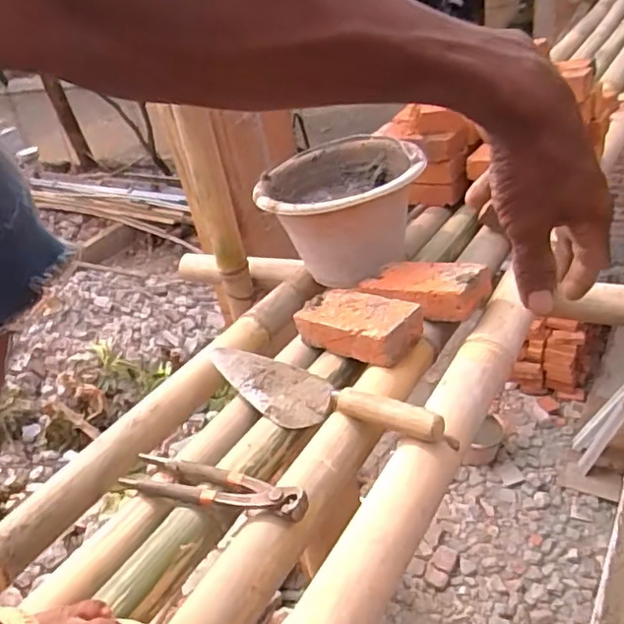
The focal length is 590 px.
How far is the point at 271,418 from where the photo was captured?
0.672 metres

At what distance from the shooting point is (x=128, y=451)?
69.7 centimetres

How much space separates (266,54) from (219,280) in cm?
91.5

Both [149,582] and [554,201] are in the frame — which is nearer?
[554,201]

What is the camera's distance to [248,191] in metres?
1.421

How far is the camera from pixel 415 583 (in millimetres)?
2532

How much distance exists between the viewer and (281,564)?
527mm

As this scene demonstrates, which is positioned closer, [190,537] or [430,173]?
[190,537]

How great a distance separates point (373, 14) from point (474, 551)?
271.8 cm

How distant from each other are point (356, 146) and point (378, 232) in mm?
194

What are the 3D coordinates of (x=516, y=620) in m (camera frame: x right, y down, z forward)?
(0.821, 1.241, 2.356)

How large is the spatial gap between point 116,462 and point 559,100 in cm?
59.5

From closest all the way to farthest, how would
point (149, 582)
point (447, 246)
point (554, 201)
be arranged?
point (554, 201) < point (149, 582) < point (447, 246)

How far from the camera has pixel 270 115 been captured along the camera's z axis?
1529 mm

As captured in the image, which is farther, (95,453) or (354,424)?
(95,453)

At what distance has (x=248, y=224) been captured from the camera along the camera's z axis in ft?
5.032

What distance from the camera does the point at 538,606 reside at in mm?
2391

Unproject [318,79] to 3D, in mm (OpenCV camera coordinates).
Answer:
(3, -115, 290)

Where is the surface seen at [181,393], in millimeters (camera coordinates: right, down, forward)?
(-164, 102, 738)

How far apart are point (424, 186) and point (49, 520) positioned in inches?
30.78

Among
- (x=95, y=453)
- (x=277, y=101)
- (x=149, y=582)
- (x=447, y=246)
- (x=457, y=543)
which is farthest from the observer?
(x=457, y=543)

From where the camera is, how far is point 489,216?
944 millimetres

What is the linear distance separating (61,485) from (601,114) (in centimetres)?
100.5
